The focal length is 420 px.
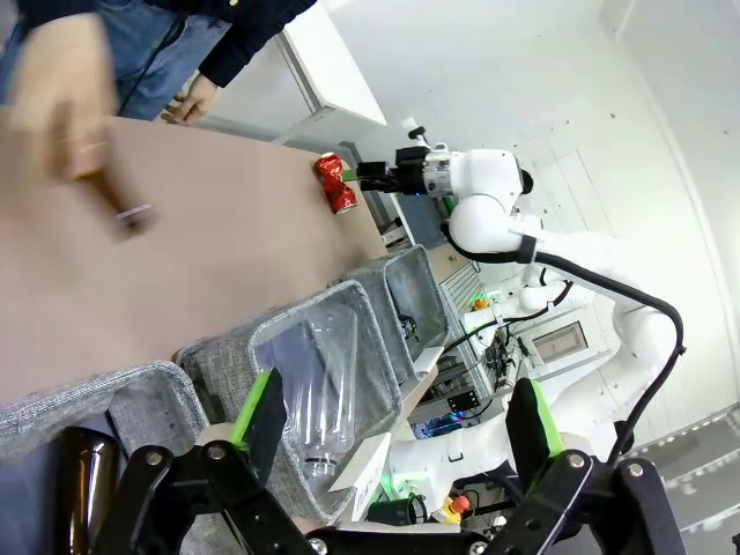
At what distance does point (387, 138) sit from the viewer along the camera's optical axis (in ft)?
11.757

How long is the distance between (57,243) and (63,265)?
25mm

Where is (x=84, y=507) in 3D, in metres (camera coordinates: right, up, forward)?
(-0.210, -0.164, 0.225)

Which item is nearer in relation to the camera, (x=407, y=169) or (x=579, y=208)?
(x=407, y=169)

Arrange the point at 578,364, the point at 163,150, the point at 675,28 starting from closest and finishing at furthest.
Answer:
the point at 163,150 → the point at 578,364 → the point at 675,28

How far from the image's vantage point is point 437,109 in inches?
129.60

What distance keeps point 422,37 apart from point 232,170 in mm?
2451

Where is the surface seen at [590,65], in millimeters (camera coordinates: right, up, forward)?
(1792, 1778, 2755)

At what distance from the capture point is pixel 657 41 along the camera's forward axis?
7.758ft

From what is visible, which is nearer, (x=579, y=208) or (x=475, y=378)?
(x=475, y=378)

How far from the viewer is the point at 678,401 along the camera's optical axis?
296.1cm

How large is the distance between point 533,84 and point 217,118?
2.430 meters

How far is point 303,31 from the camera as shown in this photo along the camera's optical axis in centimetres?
123.1

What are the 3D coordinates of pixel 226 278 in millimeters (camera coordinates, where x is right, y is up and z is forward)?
(-192, 8, 536)

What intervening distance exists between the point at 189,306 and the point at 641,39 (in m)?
3.731

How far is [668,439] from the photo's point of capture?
3.014 meters

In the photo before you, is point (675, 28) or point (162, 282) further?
point (675, 28)

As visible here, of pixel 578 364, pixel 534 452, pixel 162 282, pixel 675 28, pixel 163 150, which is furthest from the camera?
pixel 675 28

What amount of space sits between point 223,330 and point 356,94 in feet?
3.933

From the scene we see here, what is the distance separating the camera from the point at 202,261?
510 mm

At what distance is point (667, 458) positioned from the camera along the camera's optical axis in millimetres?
2809

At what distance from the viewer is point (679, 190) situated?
8.827ft

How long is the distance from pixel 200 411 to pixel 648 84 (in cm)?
377.6
